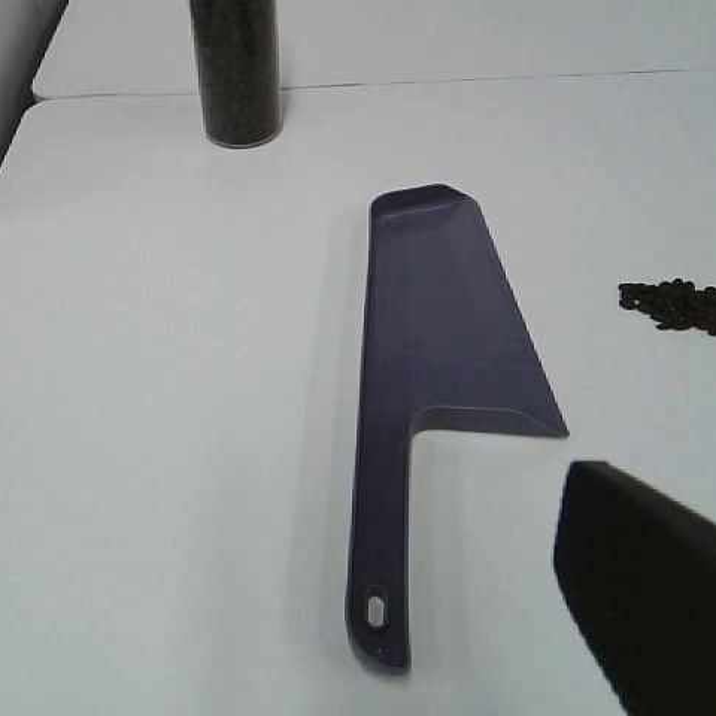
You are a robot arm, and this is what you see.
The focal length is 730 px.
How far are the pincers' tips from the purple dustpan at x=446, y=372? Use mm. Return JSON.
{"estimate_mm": 338}
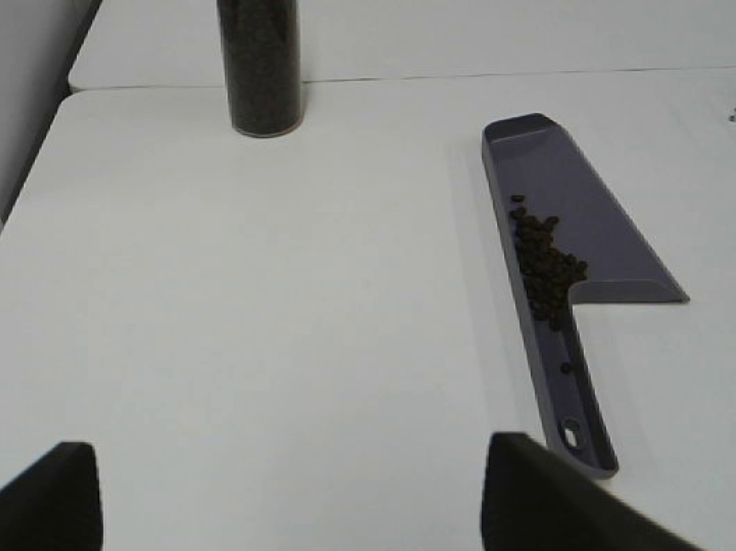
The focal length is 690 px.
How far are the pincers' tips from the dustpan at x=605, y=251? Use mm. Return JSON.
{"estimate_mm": 445}
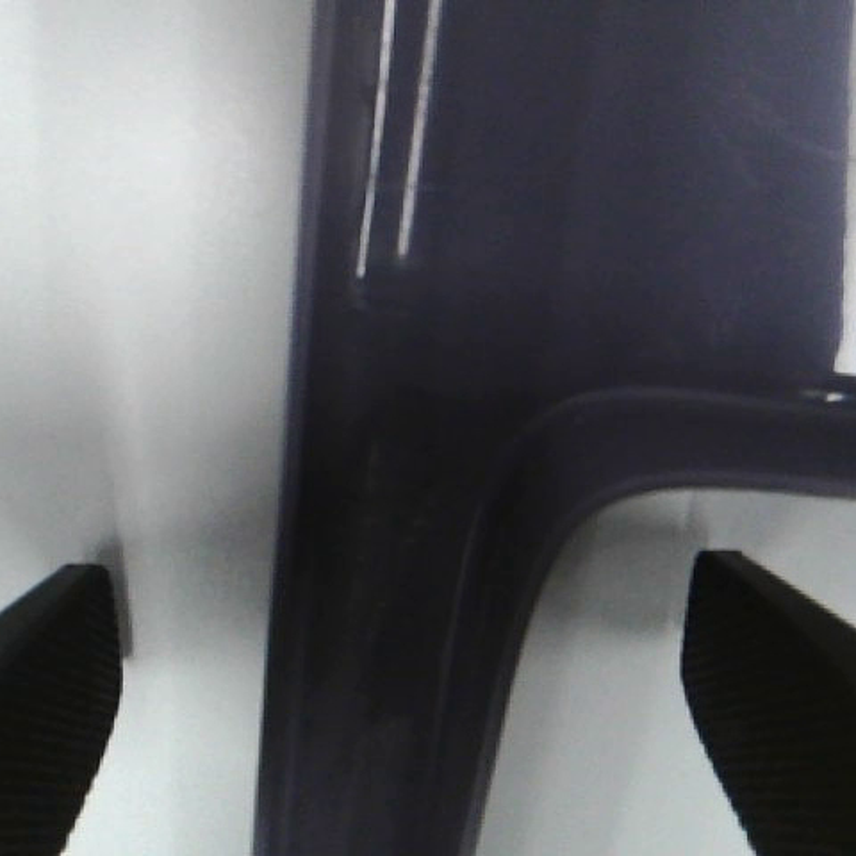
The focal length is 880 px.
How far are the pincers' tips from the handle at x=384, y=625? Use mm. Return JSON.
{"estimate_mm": 3}
